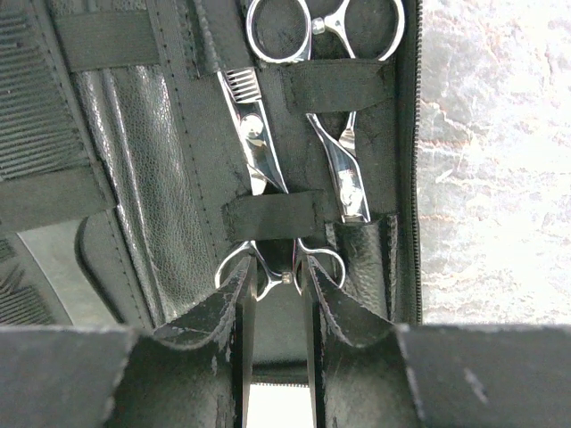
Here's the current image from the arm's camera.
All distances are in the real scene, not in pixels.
| straight-line distance pixel (149, 176) to pixel (77, 206) | 0.030 metres |
| estimated depth of pixel (48, 220) | 0.138 metres |
| sensor-to-pixel (70, 312) distance | 0.154 metres |
